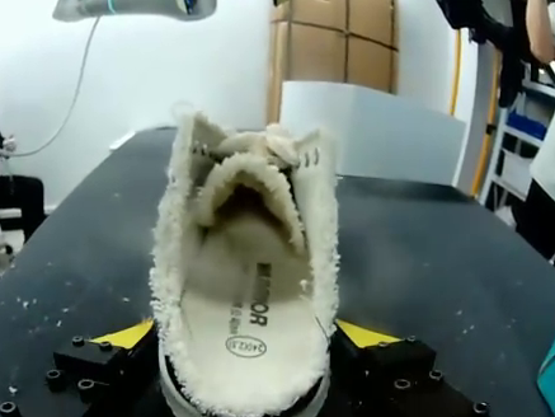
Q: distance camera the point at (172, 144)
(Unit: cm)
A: It's about 50.3 cm away.
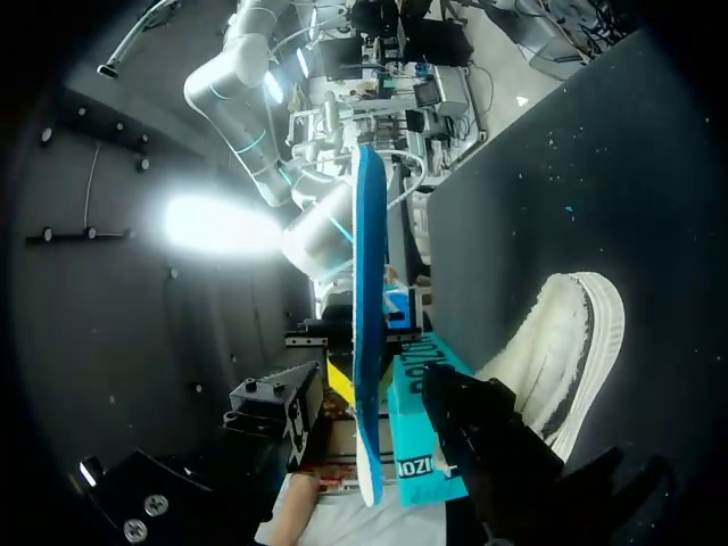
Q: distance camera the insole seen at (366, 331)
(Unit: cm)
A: It's about 9.1 cm away.
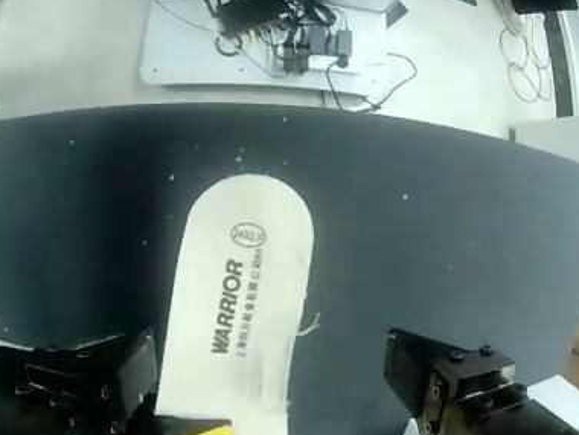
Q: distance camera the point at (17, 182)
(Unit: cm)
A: It's about 27.6 cm away.
